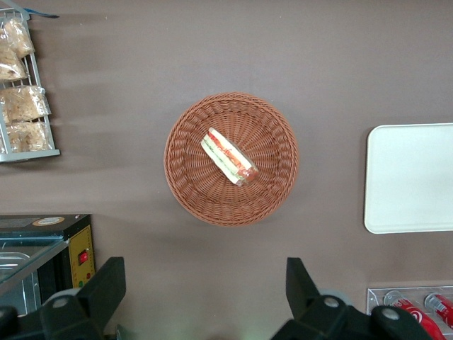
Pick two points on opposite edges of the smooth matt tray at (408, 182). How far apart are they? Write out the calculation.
Physical size ≈ 25.4 cm
Opposite edges: (408, 125), (408, 231)
Size in the image = 231 - 125 = 106 px
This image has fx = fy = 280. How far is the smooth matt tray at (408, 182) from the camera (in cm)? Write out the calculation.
Distance = focal length * physical size / size in the image = 280 * 25.4 / 106 = 67.1 cm
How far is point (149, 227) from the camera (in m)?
0.646
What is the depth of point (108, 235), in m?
0.647
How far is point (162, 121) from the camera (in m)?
0.610
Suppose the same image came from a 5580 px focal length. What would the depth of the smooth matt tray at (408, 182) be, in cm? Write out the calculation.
Distance = focal length * physical size / size in the image = 5580 * 25.4 / 106 = 1337.1 cm
